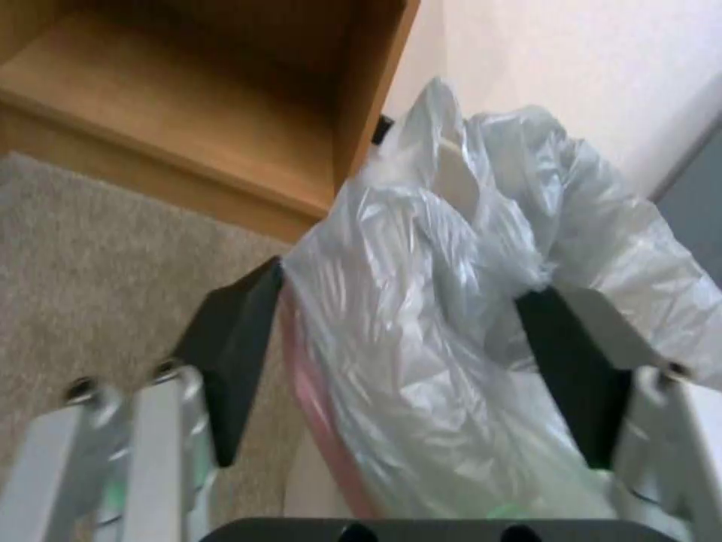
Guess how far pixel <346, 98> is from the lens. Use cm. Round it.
Maybe 53 centimetres.
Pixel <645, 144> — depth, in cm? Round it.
85 centimetres from the camera.
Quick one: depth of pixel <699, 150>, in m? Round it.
It's roughly 0.88 metres from the lens.
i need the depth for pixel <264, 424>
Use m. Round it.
Estimated at 0.39 metres.
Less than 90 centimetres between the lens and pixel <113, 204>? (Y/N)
Y
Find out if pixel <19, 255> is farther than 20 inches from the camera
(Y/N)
N
